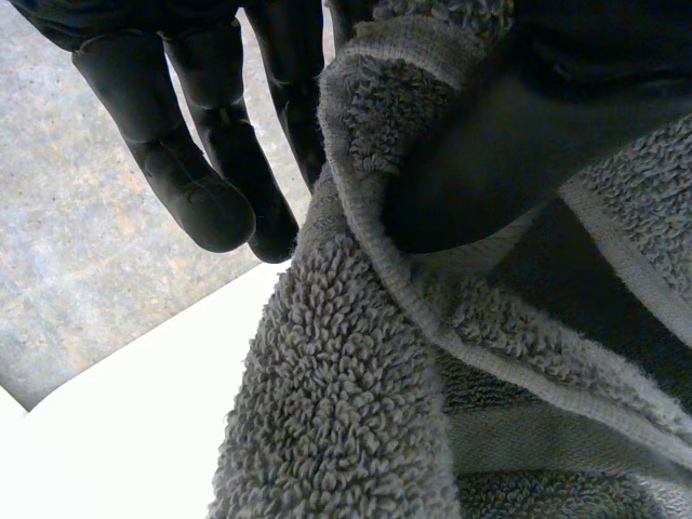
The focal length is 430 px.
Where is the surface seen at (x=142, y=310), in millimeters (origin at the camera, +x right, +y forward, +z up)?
(-300, 618, -70)

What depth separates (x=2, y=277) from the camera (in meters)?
0.55

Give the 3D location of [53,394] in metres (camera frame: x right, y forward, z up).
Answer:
(-0.413, 0.591, -0.184)

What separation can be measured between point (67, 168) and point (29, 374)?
29.4cm

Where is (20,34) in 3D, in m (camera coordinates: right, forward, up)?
(-0.389, 0.501, 0.272)

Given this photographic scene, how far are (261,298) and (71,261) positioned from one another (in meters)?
0.27

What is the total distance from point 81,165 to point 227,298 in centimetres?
25.7

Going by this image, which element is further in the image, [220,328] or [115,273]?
[115,273]

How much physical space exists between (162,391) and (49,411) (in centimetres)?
22.1

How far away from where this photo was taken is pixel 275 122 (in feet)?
2.03

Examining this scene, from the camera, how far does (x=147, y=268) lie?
0.61 metres

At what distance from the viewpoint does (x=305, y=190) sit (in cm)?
65.8

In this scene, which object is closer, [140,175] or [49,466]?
[49,466]

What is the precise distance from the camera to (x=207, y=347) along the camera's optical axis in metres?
0.49

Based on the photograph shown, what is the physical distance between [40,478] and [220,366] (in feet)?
0.66

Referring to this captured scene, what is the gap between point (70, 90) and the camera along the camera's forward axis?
1.737 feet

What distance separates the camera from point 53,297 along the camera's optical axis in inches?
22.72

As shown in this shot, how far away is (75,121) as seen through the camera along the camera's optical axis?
1.767 ft

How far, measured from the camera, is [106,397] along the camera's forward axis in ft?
1.64

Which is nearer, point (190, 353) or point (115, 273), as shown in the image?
point (190, 353)

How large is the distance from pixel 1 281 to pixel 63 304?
7.6 cm
